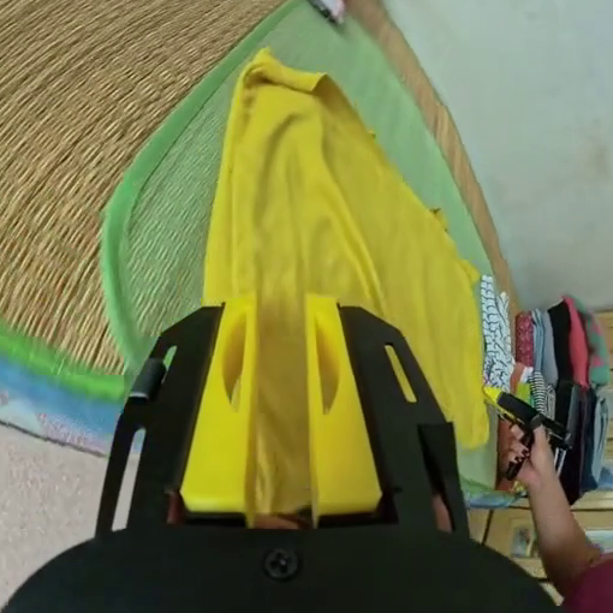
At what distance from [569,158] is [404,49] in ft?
2.530

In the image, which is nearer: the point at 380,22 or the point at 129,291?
the point at 129,291

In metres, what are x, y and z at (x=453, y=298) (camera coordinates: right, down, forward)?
(0.312, -0.017, 0.680)

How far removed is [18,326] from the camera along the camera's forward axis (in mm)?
138

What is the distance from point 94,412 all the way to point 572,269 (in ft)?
6.815

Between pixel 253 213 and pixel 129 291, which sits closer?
pixel 129 291

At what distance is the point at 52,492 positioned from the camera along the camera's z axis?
0.557 m

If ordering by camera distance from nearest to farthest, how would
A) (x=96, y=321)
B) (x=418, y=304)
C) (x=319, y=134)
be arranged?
(x=96, y=321) < (x=319, y=134) < (x=418, y=304)

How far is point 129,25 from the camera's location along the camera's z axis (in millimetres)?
199

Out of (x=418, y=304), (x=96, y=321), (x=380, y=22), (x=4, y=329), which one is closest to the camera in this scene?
(x=4, y=329)

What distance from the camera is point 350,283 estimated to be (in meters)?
0.355

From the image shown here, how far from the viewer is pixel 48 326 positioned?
0.499 feet

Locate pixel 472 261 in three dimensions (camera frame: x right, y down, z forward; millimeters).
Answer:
(503, -135, 949)

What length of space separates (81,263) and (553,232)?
1.793 m

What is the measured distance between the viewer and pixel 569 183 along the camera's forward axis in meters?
1.092

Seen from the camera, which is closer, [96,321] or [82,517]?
[96,321]

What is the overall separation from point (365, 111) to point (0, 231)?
555mm

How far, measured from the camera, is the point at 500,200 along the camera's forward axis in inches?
50.99

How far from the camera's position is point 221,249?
240 mm

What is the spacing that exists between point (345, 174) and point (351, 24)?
0.461 metres

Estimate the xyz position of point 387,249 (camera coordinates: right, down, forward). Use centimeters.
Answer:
(11.0, -7.7, 44.6)

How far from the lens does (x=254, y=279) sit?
0.256 meters

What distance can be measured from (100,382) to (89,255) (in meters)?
0.076
